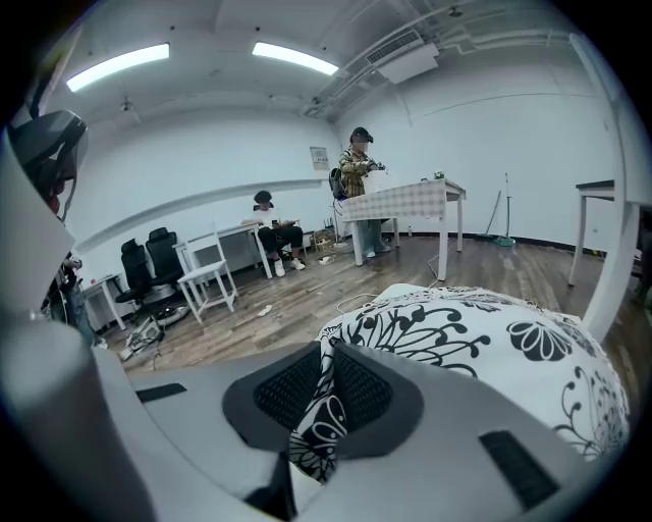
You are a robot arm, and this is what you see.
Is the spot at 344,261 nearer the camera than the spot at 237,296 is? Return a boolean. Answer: False
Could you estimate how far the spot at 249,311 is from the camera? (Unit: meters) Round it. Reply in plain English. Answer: I'd say 1.2 metres.
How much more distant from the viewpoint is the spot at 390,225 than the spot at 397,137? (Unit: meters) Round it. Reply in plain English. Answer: Around 0.9 metres deeper.
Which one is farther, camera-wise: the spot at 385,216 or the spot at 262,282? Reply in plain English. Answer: It would be the spot at 262,282.
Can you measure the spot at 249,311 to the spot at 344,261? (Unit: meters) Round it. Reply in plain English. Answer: I get 1.3 metres.
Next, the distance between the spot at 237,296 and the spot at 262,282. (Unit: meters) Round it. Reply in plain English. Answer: Somewhere around 0.4 metres.
